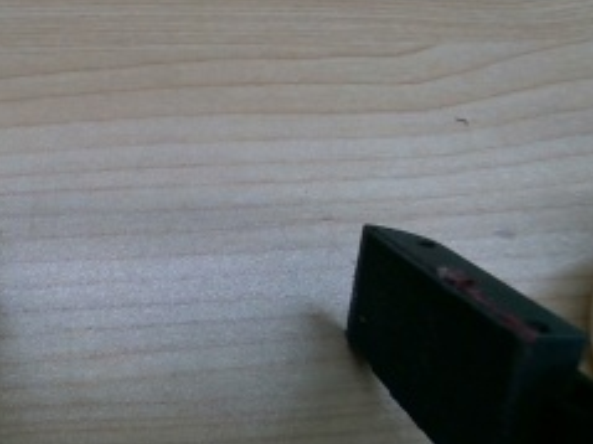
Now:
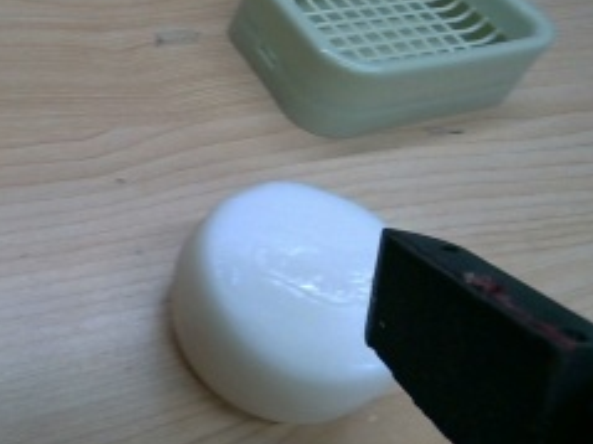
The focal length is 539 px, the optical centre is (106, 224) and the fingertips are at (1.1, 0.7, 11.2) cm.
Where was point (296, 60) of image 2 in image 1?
out of view
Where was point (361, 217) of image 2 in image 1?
out of view
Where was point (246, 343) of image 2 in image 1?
out of view
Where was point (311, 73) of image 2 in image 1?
out of view
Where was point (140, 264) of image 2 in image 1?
[511, 253]
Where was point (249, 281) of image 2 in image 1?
out of view
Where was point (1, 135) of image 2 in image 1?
[277, 39]
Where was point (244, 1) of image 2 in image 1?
out of view
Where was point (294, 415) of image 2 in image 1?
out of view
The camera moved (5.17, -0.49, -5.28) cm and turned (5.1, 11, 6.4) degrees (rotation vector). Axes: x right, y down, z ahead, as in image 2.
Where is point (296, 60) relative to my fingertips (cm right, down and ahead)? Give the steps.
Match in image 1: out of view, so can't triangulate
Estimated depth ≈ 21.1 cm
Right of the camera = (x - centre x) × depth / focal length = (296 - 106) × 21.1 / 539 = 7.4 cm
Down from the camera = (y - centre y) × depth / focal length = (60 - 224) × 21.1 / 539 = -6.4 cm
Offset = (right, down, depth) - fingertips = (7.4, -6.4, 21.1) - (1.1, 0.7, 11.2) = (6.3, -7.1, 9.9) cm
If I closed now, would that point be between the fingertips? no
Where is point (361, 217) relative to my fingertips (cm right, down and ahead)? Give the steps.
Match in image 1: out of view, so can't triangulate
Estimated depth ≈ 15.1 cm
Right of the camera = (x - centre x) × depth / focal length = (361 - 106) × 15.1 / 539 = 7.1 cm
Down from the camera = (y - centre y) × depth / focal length = (217 - 224) × 15.1 / 539 = -0.2 cm
Offset = (right, down, depth) - fingertips = (7.1, -0.2, 15.1) - (1.1, 0.7, 11.2) = (6.0, -0.9, 3.9) cm
If I closed now, would that point be between the fingertips? no
